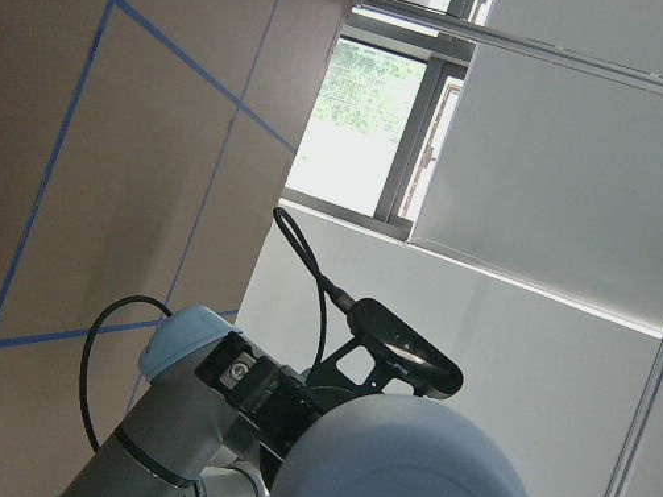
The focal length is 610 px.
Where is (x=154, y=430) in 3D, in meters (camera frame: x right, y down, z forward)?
(-0.130, 0.134, 0.456)

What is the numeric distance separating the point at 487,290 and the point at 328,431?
7.774 ft

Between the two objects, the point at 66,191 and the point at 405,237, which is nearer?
the point at 66,191

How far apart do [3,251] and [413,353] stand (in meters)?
0.468

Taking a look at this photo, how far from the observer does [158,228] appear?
94.9 centimetres

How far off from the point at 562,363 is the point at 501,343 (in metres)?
0.245

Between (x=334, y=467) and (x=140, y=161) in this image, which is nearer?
(x=334, y=467)

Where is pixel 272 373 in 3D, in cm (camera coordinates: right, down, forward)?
(-3.4, 7.1, 34.9)

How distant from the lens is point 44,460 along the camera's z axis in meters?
0.871

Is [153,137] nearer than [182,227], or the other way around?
[153,137]

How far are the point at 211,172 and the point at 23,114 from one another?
45.5cm

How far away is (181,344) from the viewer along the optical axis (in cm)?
46.8

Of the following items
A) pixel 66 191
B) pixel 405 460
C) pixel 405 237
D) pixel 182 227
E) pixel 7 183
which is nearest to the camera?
pixel 405 460

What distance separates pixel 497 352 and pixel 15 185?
2139mm

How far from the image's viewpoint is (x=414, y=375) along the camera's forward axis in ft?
1.343

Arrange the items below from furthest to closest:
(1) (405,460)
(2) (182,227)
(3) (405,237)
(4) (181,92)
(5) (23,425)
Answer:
(3) (405,237)
(2) (182,227)
(4) (181,92)
(5) (23,425)
(1) (405,460)

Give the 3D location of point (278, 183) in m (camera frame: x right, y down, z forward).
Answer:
(-0.119, -0.146, 1.387)

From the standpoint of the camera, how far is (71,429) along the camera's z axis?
0.912m

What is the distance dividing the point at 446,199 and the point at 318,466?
8.048 ft

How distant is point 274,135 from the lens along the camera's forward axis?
1.267 meters

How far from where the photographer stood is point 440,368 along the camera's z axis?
410mm

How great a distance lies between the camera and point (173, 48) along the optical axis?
80.9cm

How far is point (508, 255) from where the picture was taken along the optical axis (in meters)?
2.510
